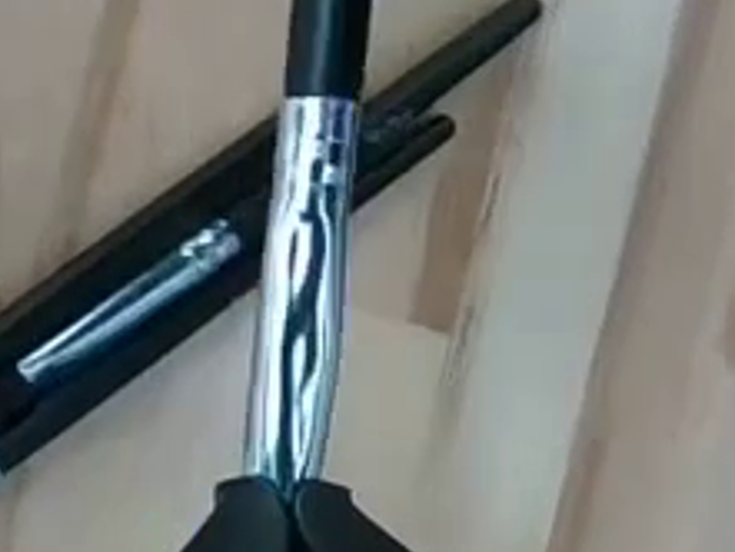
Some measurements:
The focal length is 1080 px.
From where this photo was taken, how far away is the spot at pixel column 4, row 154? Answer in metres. approx. 0.15 metres
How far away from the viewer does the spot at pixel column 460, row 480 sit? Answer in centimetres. approx. 22 centimetres
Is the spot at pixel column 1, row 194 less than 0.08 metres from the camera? no
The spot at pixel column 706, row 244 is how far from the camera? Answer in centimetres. approx. 27 centimetres
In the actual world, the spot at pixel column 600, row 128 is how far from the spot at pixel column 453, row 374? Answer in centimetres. approx. 6 centimetres
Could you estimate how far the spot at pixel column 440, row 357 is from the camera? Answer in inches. approx. 8 inches
